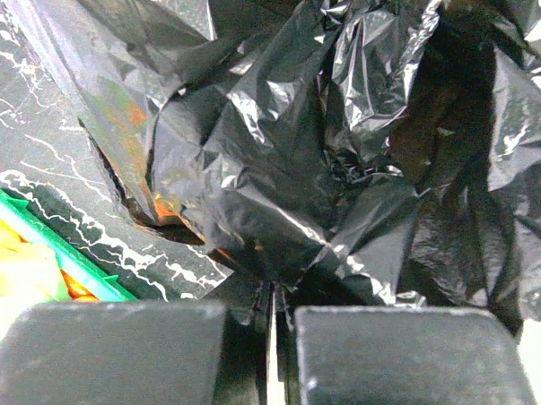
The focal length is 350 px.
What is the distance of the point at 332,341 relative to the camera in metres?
0.034

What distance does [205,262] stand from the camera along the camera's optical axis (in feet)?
1.171

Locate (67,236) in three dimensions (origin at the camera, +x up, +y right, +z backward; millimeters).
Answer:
(-36, -212, -368)

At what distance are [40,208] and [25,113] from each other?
0.358 ft

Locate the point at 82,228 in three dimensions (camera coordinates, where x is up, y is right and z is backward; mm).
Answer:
(-27, -196, -368)

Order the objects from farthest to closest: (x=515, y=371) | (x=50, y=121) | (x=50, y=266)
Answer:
(x=50, y=121), (x=50, y=266), (x=515, y=371)

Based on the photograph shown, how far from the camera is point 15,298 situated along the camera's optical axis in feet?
0.960

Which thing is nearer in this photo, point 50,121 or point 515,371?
point 515,371

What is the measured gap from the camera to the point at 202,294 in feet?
1.162

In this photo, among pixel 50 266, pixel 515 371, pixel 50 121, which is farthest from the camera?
pixel 50 121

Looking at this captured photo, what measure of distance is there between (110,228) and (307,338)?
0.373m

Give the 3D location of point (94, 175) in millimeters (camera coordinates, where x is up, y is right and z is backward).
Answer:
(29, -188, -375)

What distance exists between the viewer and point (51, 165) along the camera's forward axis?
0.378 metres

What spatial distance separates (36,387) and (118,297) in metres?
0.292

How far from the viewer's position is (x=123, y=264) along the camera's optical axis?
0.361m

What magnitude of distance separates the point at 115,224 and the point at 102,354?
0.363 m

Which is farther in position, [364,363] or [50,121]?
[50,121]

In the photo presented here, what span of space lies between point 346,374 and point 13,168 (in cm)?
45.2

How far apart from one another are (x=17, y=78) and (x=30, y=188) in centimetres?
12.8

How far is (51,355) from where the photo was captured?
0.034m

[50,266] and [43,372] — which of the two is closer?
[43,372]

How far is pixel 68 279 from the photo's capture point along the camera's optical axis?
0.303 m

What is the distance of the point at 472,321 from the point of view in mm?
34
